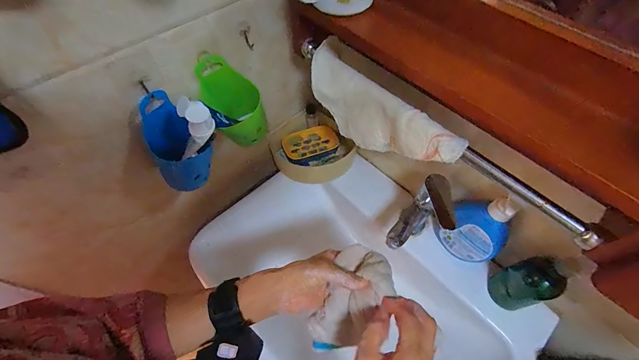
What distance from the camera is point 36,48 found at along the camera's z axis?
299 mm

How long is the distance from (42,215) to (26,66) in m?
0.230

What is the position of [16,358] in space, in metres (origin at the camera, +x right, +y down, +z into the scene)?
(-0.215, 0.127, 0.210)

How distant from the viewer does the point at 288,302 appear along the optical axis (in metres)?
0.360

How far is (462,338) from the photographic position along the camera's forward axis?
0.563 metres

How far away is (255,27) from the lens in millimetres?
470

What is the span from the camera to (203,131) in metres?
0.393

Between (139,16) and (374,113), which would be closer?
(139,16)

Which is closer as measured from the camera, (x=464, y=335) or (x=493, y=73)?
(x=493, y=73)

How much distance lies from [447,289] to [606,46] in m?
0.480

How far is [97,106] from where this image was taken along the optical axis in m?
0.380

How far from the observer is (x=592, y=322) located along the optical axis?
0.513m

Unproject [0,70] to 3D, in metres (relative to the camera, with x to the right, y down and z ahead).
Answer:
(-0.316, -0.108, 0.294)

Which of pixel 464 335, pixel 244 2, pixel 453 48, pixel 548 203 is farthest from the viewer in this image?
pixel 464 335

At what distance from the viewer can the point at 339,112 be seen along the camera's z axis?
1.650ft

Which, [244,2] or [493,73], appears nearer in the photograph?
[493,73]

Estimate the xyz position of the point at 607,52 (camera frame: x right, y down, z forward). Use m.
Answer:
(0.283, -0.125, 0.291)

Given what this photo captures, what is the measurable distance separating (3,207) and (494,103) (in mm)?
638

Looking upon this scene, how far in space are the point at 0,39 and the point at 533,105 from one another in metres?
0.557

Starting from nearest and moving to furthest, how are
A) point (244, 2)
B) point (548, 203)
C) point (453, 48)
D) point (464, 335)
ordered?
point (548, 203) → point (453, 48) → point (244, 2) → point (464, 335)

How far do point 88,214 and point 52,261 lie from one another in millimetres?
94

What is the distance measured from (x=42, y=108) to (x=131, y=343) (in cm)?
28.4

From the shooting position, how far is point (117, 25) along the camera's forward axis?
1.119 ft
